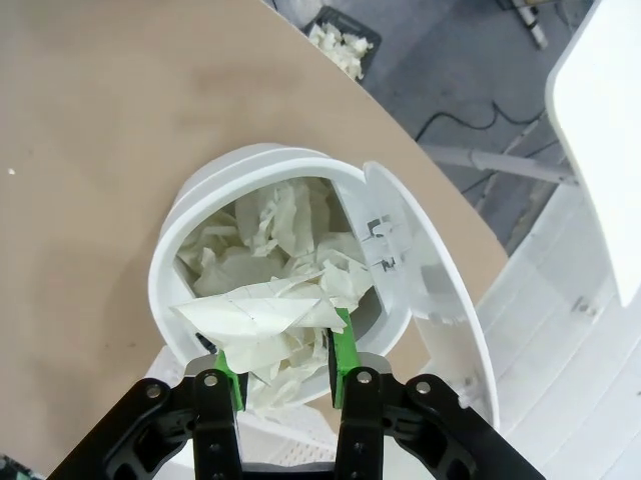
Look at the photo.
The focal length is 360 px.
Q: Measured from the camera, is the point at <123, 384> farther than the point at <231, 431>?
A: Yes
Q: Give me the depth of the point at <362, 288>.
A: About 0.210m from the camera.
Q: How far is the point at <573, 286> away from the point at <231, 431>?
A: 1.558m or so.
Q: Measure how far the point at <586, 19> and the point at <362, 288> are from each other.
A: ~0.518m
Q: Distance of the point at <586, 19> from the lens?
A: Estimated at 0.341m.
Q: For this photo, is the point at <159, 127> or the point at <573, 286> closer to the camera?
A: The point at <159, 127>.
